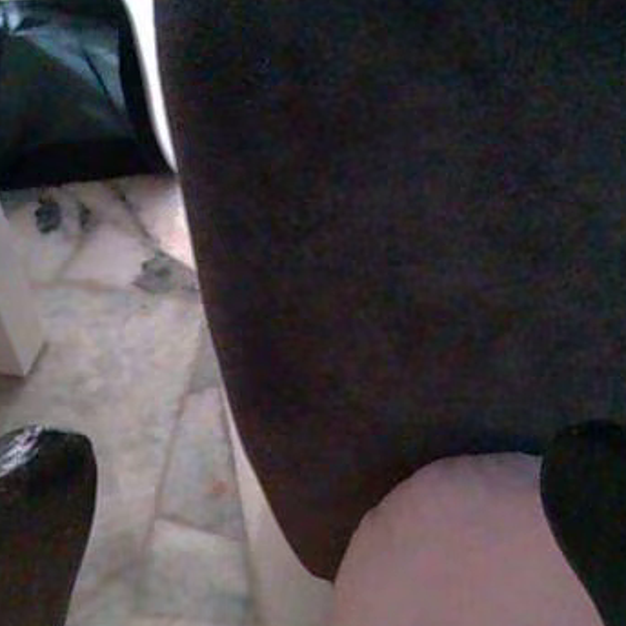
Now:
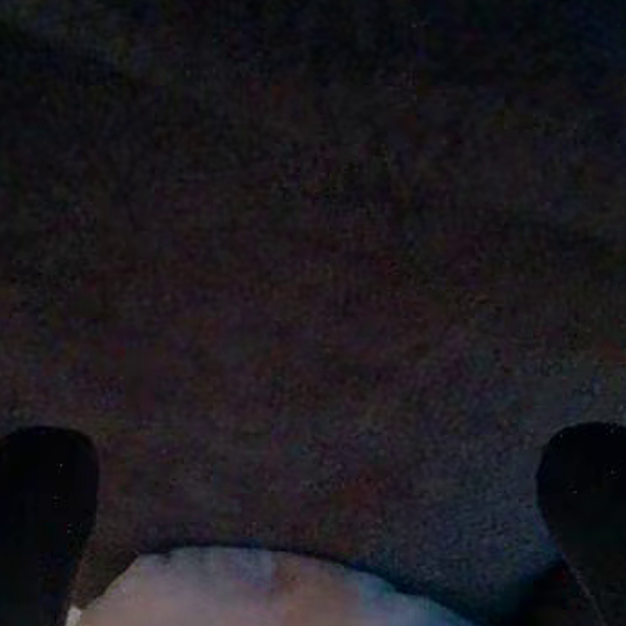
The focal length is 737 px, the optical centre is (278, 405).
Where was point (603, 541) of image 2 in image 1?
on the gripper
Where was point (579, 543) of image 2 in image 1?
on the gripper
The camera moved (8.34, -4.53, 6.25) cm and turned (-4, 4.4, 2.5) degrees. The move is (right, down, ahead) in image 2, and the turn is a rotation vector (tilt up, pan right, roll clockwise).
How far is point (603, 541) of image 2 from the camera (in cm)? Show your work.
Same point in image 1: it moves with the camera, so can't triangulate
Estimated depth ≈ 8.8 cm
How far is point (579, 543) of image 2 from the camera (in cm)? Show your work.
Same point in image 1: it moves with the camera, so can't triangulate
Estimated depth ≈ 9.4 cm
